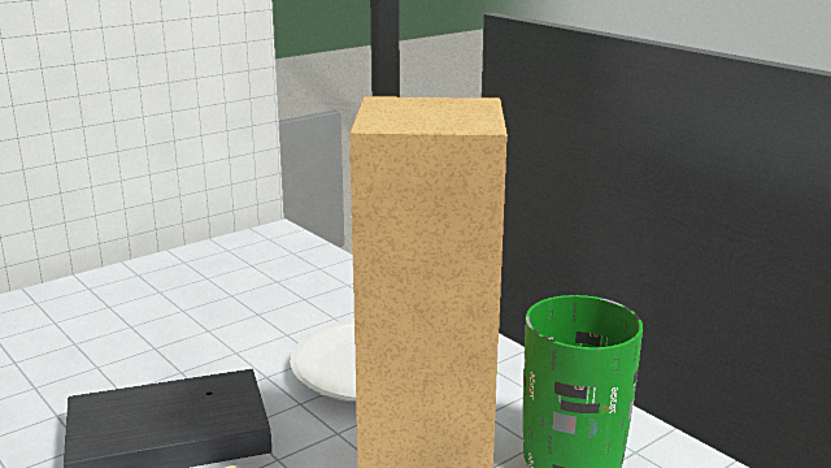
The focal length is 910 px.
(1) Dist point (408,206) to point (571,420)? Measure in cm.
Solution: 19.6 centimeters.
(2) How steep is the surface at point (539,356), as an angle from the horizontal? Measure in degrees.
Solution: 90°.
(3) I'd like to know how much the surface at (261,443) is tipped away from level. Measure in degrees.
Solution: 90°.
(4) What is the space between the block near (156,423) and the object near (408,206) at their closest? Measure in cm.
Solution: 6.9 centimeters.
